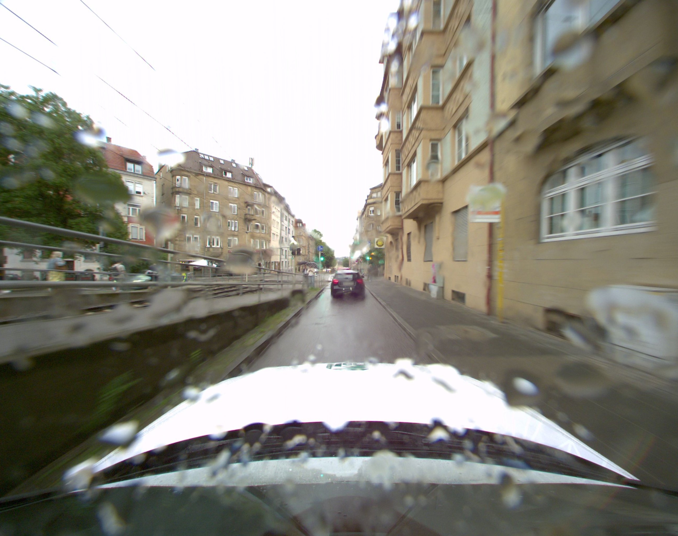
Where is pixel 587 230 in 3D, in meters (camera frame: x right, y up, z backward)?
(4.43, 0.64, -4.61)

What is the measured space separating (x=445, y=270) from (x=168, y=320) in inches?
397

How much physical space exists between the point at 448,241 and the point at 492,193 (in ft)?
14.1

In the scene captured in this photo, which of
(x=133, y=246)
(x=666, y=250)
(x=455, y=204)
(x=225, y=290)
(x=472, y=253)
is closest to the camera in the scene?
(x=133, y=246)

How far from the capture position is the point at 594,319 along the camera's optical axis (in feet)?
14.2

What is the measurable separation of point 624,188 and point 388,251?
72.5 feet

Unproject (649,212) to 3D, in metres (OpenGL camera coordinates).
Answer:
(4.27, 0.74, -3.54)

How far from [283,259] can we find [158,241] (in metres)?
30.3

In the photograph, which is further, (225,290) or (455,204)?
(225,290)

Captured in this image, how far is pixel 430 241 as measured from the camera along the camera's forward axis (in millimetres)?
13041

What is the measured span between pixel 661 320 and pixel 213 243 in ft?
193

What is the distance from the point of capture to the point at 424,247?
14.0 meters

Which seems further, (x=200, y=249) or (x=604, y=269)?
(x=200, y=249)

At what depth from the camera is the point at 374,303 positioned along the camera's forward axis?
1069cm

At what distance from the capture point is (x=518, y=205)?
20.5 feet

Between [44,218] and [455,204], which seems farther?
[44,218]

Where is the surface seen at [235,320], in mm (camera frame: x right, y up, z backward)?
(-2113, -1047, -4963)

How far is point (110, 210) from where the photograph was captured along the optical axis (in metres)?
21.3

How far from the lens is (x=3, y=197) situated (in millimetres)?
17598

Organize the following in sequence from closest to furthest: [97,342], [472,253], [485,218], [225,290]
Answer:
[97,342], [485,218], [472,253], [225,290]

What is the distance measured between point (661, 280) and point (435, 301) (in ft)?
23.4

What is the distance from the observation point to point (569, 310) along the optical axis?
4827mm

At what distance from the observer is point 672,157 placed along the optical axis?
3297 millimetres
